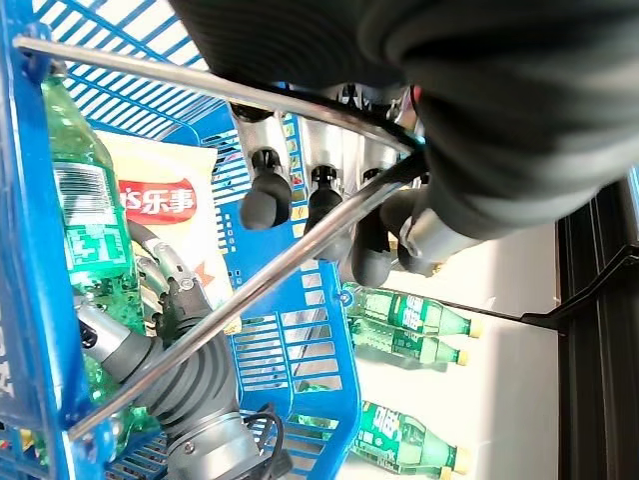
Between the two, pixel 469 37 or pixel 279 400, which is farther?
pixel 279 400

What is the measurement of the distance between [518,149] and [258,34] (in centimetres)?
5.8

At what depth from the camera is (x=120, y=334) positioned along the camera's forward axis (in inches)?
8.08

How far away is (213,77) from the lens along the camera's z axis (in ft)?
0.28

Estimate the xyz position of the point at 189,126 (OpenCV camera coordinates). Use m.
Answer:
(-0.174, -0.166, 0.397)

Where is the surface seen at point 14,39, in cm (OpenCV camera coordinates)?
(-12.5, -8.7, 12.1)

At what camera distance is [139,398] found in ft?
0.70

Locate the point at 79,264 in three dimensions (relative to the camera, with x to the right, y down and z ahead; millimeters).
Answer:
(-172, 5, 219)

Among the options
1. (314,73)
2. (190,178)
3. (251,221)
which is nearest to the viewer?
(314,73)

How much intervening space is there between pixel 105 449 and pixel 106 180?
185mm

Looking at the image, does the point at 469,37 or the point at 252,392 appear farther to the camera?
the point at 252,392

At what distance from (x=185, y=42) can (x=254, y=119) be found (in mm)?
228

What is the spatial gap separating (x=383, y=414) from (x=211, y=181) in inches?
16.31

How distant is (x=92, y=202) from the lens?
227 millimetres

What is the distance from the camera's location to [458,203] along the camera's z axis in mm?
73

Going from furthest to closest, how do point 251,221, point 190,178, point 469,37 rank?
point 190,178 → point 251,221 → point 469,37

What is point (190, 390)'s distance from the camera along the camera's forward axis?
226mm

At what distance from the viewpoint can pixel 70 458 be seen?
136mm

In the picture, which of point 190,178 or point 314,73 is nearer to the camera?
point 314,73

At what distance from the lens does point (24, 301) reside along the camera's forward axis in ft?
0.44

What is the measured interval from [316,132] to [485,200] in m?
0.09

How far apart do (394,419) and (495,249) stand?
0.47 m

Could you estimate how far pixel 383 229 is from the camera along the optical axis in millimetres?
136
